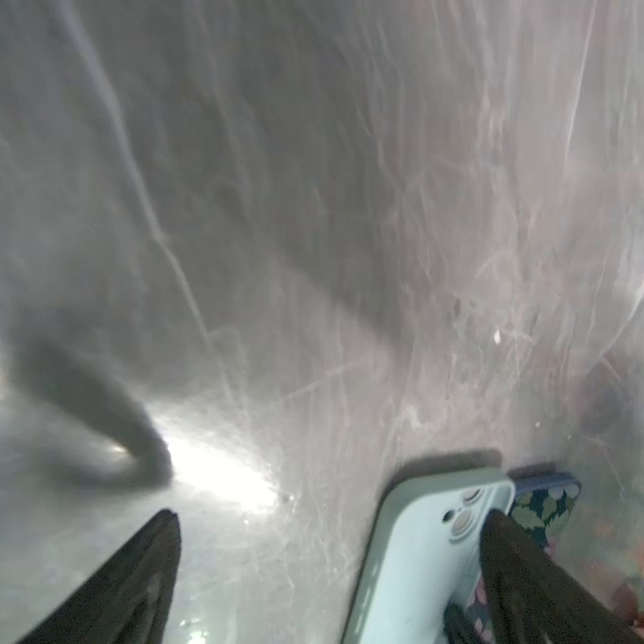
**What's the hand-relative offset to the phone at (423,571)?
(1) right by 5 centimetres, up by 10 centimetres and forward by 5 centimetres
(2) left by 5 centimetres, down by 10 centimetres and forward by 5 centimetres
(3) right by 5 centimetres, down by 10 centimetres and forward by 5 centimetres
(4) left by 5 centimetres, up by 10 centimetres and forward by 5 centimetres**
3

